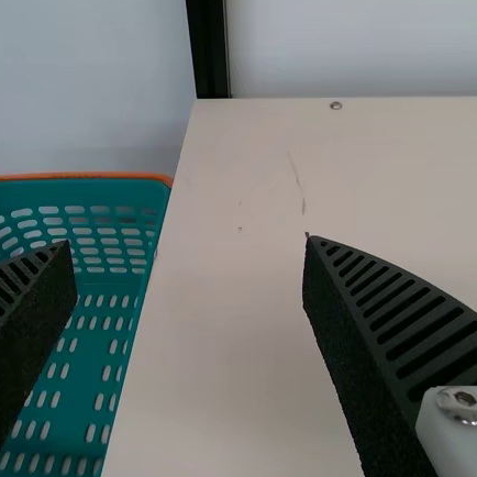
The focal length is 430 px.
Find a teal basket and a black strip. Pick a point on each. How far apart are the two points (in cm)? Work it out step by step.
Teal basket: at (45, 470), depth: about 46.5 cm
Black strip: at (211, 47), depth: about 48.3 cm
Offset in the image plane: about 50.4 cm
Depth offset = 48.3 - 46.5 = 1.8 cm
Total distance = sqrt(offset in the image plane^2 + depth offset^2) = sqrt(50.4^2 + 1.8^2) = 50.4 cm
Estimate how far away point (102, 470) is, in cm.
25.8
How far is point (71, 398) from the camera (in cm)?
51.6
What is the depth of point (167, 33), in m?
0.517
